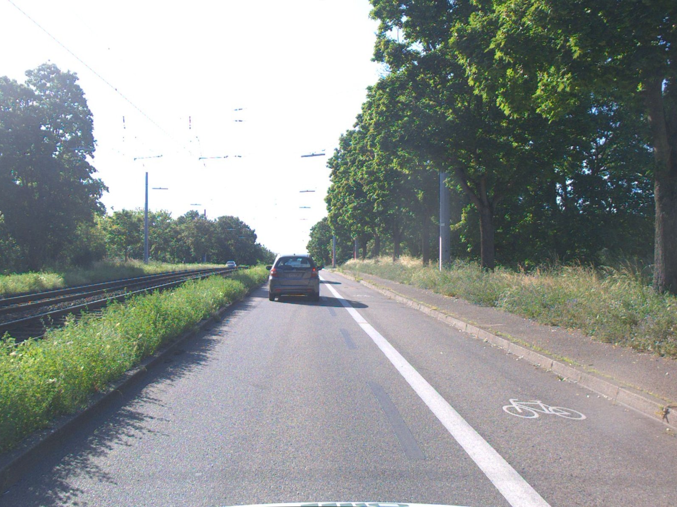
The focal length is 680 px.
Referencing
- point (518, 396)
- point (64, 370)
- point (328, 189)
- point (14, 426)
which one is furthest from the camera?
point (328, 189)

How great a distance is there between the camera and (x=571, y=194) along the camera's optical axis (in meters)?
33.8

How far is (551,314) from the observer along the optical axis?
14.2 meters

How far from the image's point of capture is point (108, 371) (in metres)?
7.00

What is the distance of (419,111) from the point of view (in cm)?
2651

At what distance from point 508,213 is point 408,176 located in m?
5.07

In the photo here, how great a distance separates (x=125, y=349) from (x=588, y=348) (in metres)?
6.83

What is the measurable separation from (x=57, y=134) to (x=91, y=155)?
109 inches

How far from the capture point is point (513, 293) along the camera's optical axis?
17023 millimetres

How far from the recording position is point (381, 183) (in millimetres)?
34813

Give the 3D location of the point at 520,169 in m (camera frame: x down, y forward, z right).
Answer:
(-2.83, 24.28, 6.41)

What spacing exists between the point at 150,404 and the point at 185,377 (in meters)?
1.46

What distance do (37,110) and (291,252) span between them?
28.4 metres

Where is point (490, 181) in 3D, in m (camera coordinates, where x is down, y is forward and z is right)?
(-2.40, 24.16, 5.32)

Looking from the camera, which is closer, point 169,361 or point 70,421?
point 70,421

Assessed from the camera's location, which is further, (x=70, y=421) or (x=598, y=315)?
(x=598, y=315)

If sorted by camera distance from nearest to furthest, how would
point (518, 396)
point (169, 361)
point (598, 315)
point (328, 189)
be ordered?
1. point (518, 396)
2. point (169, 361)
3. point (598, 315)
4. point (328, 189)

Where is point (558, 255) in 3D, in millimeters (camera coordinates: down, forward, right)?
(106, 32539, 10352)

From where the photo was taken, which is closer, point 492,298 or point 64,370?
point 64,370

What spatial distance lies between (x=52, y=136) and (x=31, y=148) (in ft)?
5.44

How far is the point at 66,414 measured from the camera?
229 inches

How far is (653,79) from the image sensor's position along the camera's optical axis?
1044 centimetres

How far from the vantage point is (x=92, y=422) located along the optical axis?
596cm
